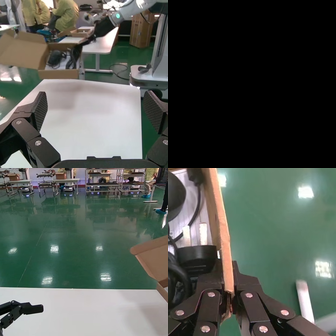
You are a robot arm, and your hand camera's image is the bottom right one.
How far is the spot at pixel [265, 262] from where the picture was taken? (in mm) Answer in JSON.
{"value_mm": 1100}
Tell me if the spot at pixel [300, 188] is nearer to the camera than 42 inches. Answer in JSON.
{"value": false}
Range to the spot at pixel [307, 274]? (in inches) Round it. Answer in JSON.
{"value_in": 45}
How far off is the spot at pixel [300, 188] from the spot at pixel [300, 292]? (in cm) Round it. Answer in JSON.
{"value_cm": 67}
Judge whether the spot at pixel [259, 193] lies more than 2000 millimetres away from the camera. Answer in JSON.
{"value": false}
